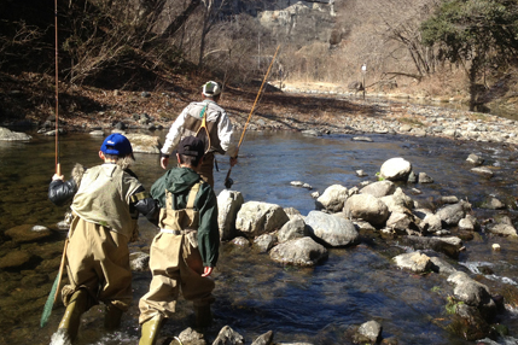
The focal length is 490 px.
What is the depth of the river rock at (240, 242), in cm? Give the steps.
Opposite edges: (230, 241), (250, 243)
Physical size ≈ 23.9 cm
Size in pixels = √((250 − 230)² + (243 − 241)²) = 20 px
Depth = focal length × physical size ÷ size in pixels = 490 × 23.9 ÷ 20 = 585.5 cm
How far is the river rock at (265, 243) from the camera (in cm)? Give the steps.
Opposite edges: (253, 242), (277, 242)
Physical size ≈ 28.3 cm
Size in pixels = 277 − 253 = 24 px
Depth = focal length × physical size ÷ size in pixels = 490 × 28.3 ÷ 24 = 577.8 cm
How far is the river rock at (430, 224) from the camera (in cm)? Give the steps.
Opposite edges: (419, 224), (442, 224)
Physical size ≈ 31.9 cm
Size in pixels = 442 − 419 = 23 px
Depth = focal length × physical size ÷ size in pixels = 490 × 31.9 ÷ 23 = 679.6 cm
